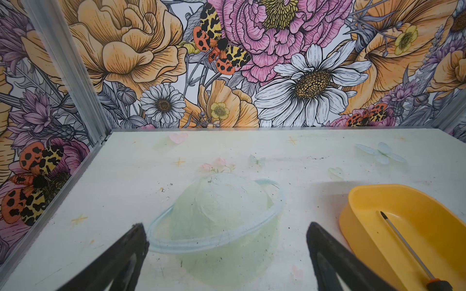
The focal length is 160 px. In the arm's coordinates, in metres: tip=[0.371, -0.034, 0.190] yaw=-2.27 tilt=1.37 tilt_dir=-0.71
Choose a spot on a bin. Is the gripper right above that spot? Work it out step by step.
Bin: pixel (365, 227)
Going straight down, the gripper lands: below the image
Error right in the image ≈ 0.201 m
Error up in the image ≈ 0.067 m
Image right, in the arm's axes = (cos(yaw), sin(yaw)) = (cos(-2.27), sin(-2.27)) = (-0.644, -0.765)
Image up, in the arm's axes = (-sin(yaw), cos(yaw)) = (0.765, -0.644)
Move = error right × image right + error up × image up = 0.201 × (-0.644, -0.765) + 0.067 × (0.765, -0.644) = (-0.078, -0.197) m
New position = tip + move = (0.371, -0.034) + (-0.078, -0.197) = (0.293, -0.231) m
Distance to move = √((-0.078)² + (-0.197)²) = 0.212 m
Lined up (within 0.02 m)? 0.212 ≥ 0.02, so no
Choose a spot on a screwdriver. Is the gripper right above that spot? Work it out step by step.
Screwdriver: pixel (408, 246)
Going straight down, the gripper lands: below the image
Error right in the image ≈ 0.316 m
Error up in the image ≈ 0.070 m
Image right, in the arm's axes = (cos(yaw), sin(yaw)) = (cos(-2.27), sin(-2.27)) = (-0.644, -0.765)
Image up, in the arm's axes = (-sin(yaw), cos(yaw)) = (0.765, -0.644)
Move = error right × image right + error up × image up = 0.316 × (-0.644, -0.765) + 0.070 × (0.765, -0.644) = (-0.150, -0.287) m
New position = tip + move = (0.371, -0.034) + (-0.150, -0.287) = (0.221, -0.321) m
Distance to move = √((-0.150)² + (-0.287)²) = 0.324 m
Lined up (within 0.02 m)? 0.324 ≥ 0.02, so no
